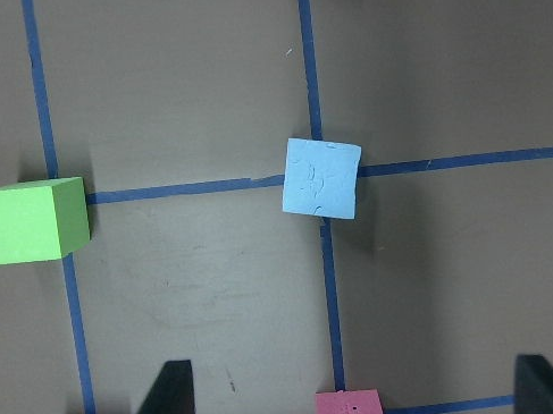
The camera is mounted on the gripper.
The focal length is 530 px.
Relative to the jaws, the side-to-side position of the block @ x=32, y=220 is 23.5 cm left.
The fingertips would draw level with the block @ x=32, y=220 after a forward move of 25.8 cm.
